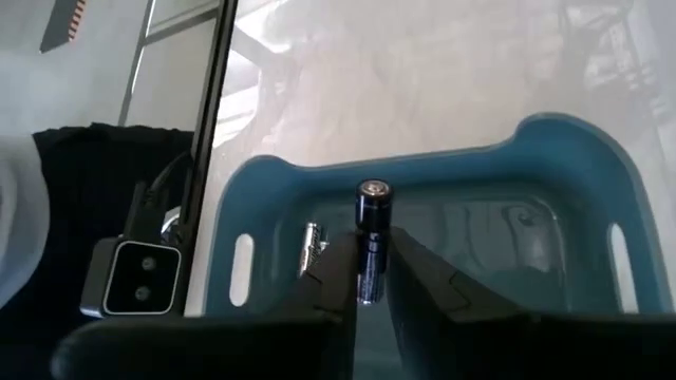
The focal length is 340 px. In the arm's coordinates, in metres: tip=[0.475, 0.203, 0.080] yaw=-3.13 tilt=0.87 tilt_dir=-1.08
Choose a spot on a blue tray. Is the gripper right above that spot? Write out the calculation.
Blue tray: at (424, 211)
Going straight down, the gripper lands at: (369, 248)
Error right in the picture: about 0.002 m
Error up in the picture: about 0.031 m
Picture right, in the arm's axes = (cos(yaw), sin(yaw)) = (cos(-3.13), sin(-3.13)) = (-1.000, -0.012)
Picture up, in the arm's axes = (-sin(yaw), cos(yaw)) = (0.012, -1.000)
Move = error right * picture right + error up * picture up = 0.002 * (-1.000, -0.012) + 0.031 * (0.012, -1.000) = (-0.002, -0.031) m
Target = tip + move = (0.475, 0.203) + (-0.002, -0.031) = (0.473, 0.172) m
Length of the move = sqrt((-0.002)^2 + (-0.031)^2) = 0.031 m
Lined up (within 0.02 m)? 0.031 >= 0.02, so no
